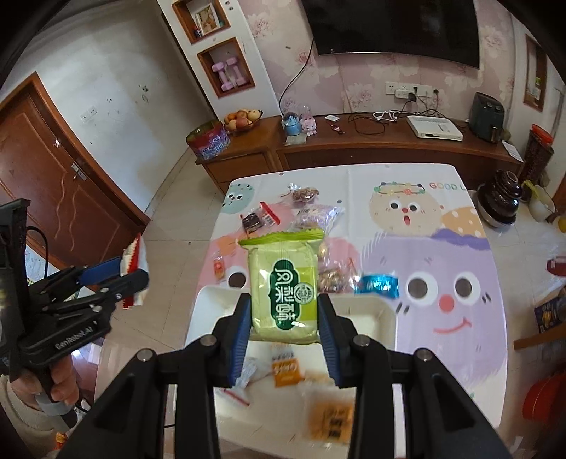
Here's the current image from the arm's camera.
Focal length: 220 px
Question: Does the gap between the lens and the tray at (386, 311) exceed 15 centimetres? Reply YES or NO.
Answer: YES

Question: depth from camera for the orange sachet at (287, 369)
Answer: 30.2 centimetres

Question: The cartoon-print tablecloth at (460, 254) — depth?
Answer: 32.4 centimetres

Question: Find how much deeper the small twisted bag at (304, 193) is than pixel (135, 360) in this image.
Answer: 42.4 centimetres

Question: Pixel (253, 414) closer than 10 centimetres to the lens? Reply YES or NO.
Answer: NO

